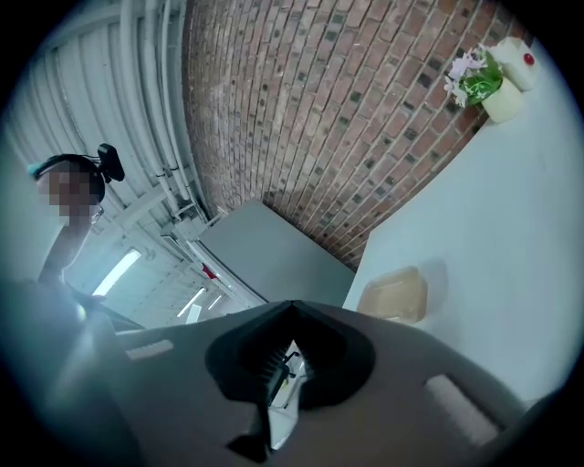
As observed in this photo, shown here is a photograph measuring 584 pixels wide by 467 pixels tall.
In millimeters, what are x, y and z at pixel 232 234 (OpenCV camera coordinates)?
(-349, 9, 761)

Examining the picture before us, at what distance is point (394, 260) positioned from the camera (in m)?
0.350

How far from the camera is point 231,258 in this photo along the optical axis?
691mm

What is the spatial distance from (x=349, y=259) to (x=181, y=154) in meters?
1.940

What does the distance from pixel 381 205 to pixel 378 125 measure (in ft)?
1.091

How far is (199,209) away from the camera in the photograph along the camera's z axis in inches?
70.90

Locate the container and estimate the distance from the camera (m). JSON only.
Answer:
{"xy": [394, 294], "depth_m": 0.246}

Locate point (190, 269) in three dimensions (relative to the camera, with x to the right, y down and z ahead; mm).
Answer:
(-2613, 924, 3004)

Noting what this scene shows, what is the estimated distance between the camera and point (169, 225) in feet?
5.541

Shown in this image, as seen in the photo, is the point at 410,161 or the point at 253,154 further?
the point at 253,154

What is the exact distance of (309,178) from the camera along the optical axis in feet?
2.247

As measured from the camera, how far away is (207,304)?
3734mm

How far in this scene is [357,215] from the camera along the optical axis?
2.188ft

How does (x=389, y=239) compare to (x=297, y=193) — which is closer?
(x=389, y=239)

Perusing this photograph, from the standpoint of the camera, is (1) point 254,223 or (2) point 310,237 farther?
(2) point 310,237

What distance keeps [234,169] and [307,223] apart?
70.1 centimetres

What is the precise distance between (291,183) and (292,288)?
587 millimetres

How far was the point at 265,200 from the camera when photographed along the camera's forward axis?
1.025 metres
